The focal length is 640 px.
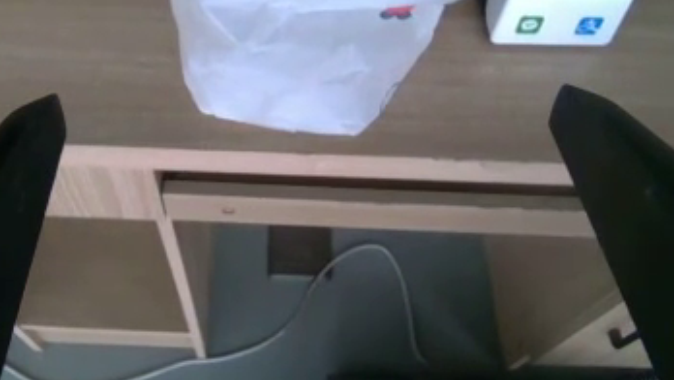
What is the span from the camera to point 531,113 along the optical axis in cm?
48.6

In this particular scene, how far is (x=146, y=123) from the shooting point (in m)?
0.438

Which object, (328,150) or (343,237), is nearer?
(328,150)

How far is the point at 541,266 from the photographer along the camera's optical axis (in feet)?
3.242

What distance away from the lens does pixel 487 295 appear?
1.166 meters

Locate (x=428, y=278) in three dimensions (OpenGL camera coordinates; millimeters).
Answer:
(153, -153, -1169)

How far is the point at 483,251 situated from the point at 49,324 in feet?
2.446

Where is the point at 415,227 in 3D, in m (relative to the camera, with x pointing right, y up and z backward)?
(0.066, -0.033, -0.586)

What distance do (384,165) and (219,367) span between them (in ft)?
2.289

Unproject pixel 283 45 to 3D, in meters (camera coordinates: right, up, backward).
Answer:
(-0.033, 0.085, -0.379)

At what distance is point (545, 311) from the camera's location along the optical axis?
0.962 m

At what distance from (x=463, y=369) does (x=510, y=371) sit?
0.074m

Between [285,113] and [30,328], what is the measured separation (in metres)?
0.732

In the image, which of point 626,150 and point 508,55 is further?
point 508,55

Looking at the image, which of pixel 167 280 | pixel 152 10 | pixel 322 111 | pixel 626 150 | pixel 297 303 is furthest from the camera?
pixel 297 303

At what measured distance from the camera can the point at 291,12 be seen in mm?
367

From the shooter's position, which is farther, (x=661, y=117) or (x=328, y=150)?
(x=661, y=117)

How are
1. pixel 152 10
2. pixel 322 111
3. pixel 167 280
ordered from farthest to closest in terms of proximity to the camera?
pixel 167 280
pixel 152 10
pixel 322 111

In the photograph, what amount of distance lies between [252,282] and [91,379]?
0.997 ft

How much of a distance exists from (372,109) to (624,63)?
21.2 centimetres

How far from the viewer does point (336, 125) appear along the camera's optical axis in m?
0.438

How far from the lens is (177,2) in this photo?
0.365 meters

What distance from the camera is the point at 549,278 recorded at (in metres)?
0.956
